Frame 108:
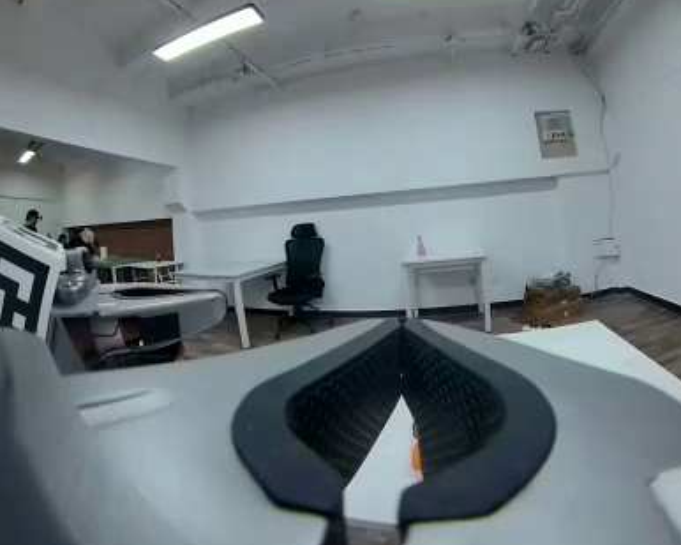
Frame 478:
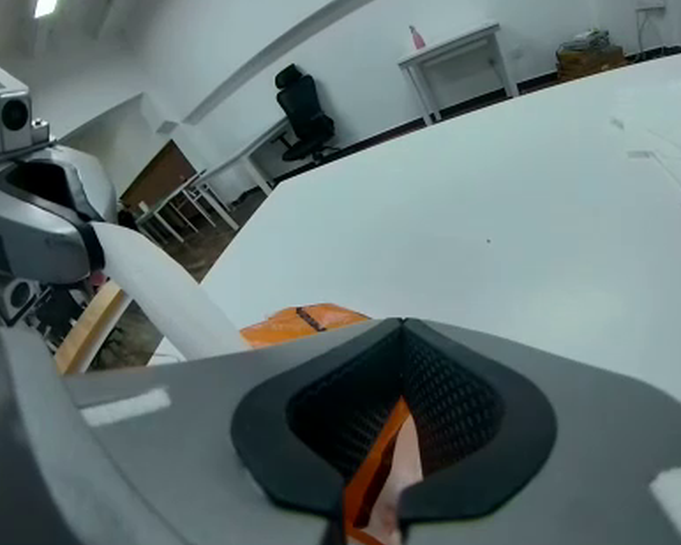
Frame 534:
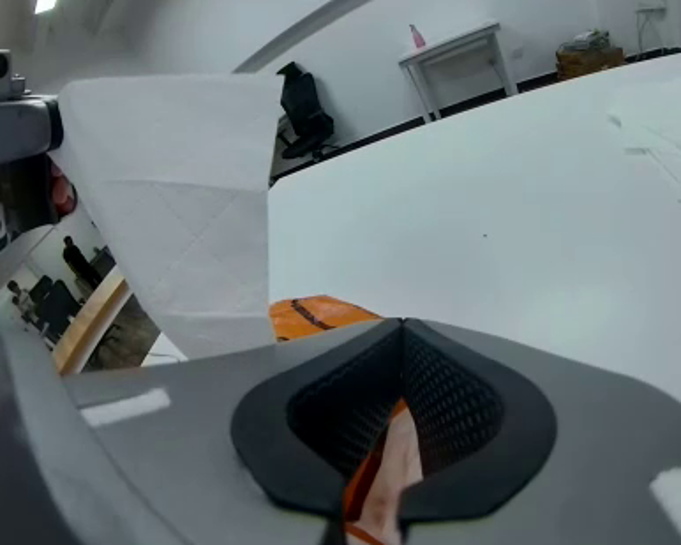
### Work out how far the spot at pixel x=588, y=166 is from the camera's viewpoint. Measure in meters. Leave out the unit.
0.14

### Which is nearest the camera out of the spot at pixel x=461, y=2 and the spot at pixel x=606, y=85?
spot at pixel x=606, y=85

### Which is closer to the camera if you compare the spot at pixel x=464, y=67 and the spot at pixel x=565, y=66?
spot at pixel x=565, y=66

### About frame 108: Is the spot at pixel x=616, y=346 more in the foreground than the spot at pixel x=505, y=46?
yes

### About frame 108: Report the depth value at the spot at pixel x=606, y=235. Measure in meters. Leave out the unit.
1.84

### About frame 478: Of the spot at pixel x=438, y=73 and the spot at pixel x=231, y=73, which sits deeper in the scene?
spot at pixel x=231, y=73

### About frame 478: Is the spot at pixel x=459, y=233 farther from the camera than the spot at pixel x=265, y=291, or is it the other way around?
spot at pixel x=265, y=291

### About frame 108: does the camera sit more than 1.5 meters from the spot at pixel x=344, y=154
yes

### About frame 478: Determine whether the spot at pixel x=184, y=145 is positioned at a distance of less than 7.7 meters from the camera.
yes

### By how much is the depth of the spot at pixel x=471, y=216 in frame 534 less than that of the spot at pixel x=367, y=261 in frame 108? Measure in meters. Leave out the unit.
2.68

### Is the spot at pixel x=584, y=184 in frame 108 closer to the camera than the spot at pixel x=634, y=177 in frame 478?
no

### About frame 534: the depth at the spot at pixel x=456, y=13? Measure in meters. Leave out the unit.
1.23

